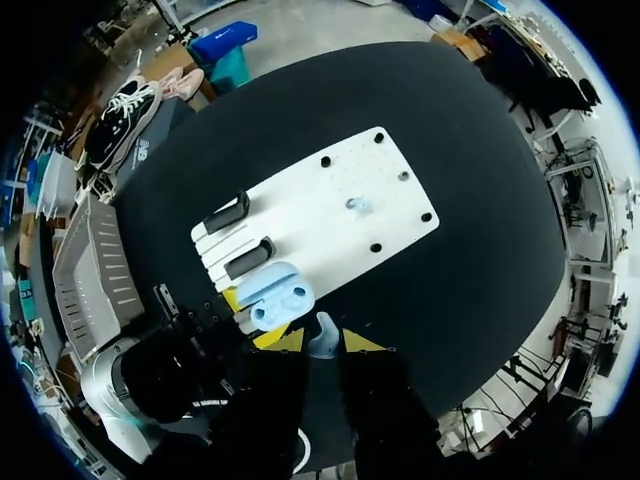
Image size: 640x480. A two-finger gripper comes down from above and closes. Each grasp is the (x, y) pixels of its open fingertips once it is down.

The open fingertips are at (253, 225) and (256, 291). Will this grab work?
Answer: Yes

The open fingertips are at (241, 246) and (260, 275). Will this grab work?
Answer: Yes

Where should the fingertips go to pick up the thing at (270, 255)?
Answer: [[246, 243], [263, 274]]

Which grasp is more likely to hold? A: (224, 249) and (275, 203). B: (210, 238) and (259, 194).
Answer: B

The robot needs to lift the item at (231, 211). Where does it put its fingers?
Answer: [[225, 201], [240, 231]]

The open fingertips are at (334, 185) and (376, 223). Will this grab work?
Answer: Yes

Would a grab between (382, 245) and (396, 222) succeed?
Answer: No

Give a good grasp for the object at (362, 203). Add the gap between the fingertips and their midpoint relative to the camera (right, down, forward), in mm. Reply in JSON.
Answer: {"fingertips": [[345, 216], [362, 194]], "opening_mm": 34, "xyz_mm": [35, -53, 240]}

